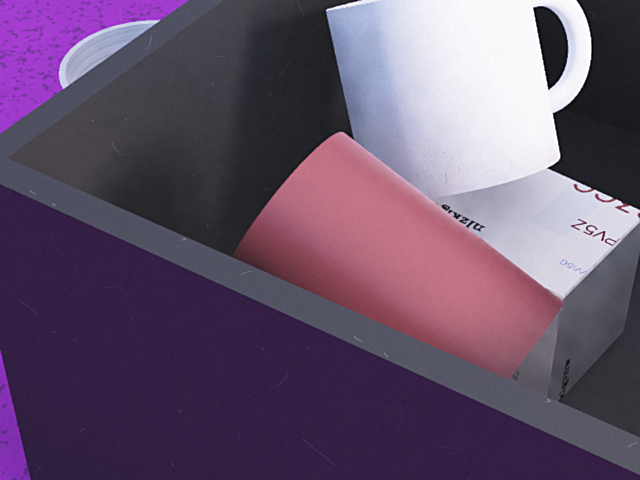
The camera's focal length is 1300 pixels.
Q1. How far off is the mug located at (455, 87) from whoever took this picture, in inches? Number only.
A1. 19.6

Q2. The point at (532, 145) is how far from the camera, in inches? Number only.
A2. 20.2

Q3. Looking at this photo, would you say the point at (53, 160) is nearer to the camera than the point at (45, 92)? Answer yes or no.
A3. yes

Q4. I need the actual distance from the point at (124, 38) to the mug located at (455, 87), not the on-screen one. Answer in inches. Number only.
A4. 8.7

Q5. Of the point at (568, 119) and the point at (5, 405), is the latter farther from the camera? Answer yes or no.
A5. no

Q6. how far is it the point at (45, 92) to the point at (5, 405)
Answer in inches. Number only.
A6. 9.8

